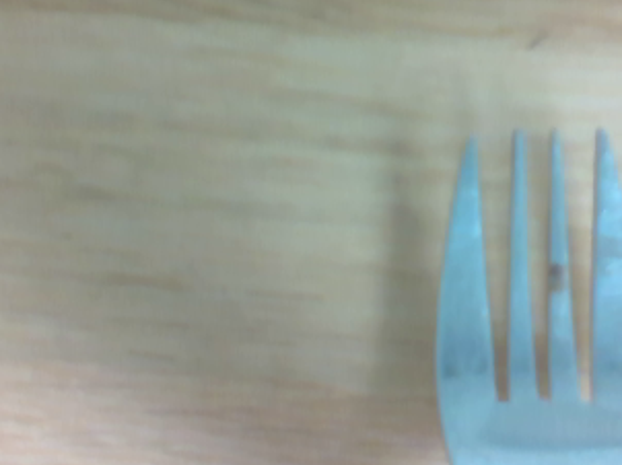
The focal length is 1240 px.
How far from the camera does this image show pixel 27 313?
178 mm

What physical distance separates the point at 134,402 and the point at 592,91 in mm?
78

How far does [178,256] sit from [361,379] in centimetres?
3.1

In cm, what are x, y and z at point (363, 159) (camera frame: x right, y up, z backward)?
(0.8, 1.0, -17.7)

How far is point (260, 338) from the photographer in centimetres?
17.7

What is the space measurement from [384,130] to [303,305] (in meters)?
0.03

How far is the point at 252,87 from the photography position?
17.8cm

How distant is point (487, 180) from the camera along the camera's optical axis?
176mm

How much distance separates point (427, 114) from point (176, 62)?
0.04m

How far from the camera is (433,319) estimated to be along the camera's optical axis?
17.7 cm

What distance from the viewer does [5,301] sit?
0.18m

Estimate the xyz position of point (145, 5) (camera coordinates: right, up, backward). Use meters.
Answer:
(-0.024, 0.033, -0.178)

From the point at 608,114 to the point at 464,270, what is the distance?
3.5 cm

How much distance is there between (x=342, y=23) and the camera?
0.18 m

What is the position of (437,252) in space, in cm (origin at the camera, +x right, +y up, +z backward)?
(1.8, -0.3, -17.7)

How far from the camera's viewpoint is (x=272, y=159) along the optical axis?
178 mm

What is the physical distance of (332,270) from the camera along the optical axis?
177mm

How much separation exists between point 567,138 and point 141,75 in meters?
0.06
